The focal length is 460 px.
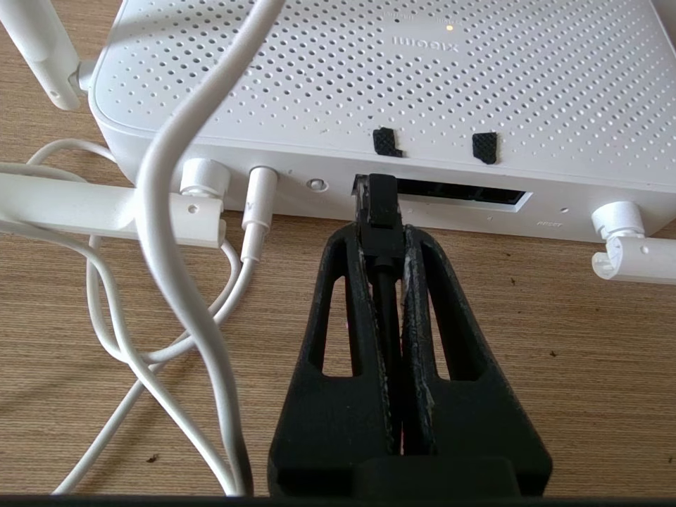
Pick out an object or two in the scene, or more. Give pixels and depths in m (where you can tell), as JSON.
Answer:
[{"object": "router", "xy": [410, 91], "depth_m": 0.140}, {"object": "ethernet cable", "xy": [380, 204]}]

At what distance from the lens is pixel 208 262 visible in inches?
5.68

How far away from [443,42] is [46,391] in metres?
0.158

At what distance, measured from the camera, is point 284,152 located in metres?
0.127

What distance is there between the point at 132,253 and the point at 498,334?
11.7 cm

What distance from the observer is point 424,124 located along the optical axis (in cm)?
13.4

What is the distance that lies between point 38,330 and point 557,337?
0.155 metres

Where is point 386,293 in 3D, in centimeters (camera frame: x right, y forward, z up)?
(1.2, 10.7, -0.9)

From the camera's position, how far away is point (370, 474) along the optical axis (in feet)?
0.199

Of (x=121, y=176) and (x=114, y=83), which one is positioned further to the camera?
(x=121, y=176)

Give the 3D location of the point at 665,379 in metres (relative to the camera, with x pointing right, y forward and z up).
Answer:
(0.102, 0.140, -0.039)

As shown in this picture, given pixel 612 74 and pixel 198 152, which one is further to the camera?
pixel 612 74

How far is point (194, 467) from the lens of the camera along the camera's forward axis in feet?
0.384

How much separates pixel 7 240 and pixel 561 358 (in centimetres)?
17.4

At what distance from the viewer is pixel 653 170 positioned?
0.448 ft

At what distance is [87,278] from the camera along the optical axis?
0.131m

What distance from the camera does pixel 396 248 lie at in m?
0.111

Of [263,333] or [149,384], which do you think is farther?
[263,333]
